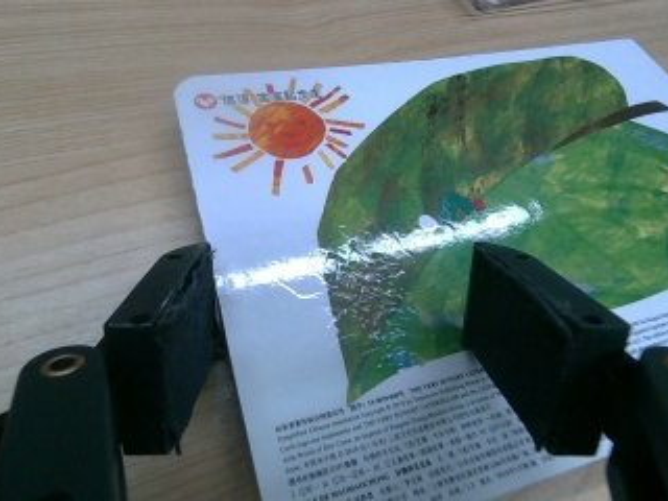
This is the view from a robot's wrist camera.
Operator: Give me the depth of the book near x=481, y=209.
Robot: 12.2 cm.
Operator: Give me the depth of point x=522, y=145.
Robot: 14.4 cm.
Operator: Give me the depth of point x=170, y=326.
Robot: 6.7 cm.
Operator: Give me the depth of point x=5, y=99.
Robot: 13.4 cm.
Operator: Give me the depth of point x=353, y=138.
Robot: 12.5 cm.
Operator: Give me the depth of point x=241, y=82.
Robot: 13.2 cm.
